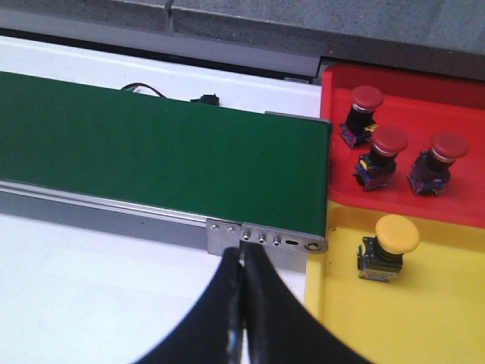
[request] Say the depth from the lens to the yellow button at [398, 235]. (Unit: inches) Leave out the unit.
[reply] 13.0
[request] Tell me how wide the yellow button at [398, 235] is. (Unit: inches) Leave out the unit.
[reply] 1.4
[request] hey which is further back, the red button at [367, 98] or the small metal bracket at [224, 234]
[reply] red button
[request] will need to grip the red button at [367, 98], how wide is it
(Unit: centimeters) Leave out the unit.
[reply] 3.5
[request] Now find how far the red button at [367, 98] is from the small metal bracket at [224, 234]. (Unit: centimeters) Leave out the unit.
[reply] 23.7
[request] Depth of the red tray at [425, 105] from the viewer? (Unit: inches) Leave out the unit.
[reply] 21.8
